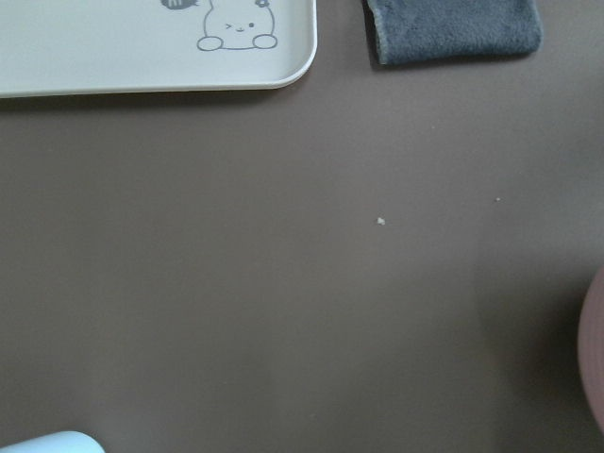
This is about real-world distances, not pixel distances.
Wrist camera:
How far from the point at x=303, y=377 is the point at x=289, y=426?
Around 3.2 centimetres.
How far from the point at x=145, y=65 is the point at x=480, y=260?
Around 28.1 centimetres.
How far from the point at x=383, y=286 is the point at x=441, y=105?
Around 14.0 centimetres.
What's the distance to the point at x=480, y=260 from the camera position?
Around 30.1 centimetres.
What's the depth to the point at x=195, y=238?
Around 30.5 centimetres.
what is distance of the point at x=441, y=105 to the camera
Around 32.2 centimetres.
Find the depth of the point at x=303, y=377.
Around 28.8 centimetres.
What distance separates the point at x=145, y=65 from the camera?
Around 32.6 centimetres.
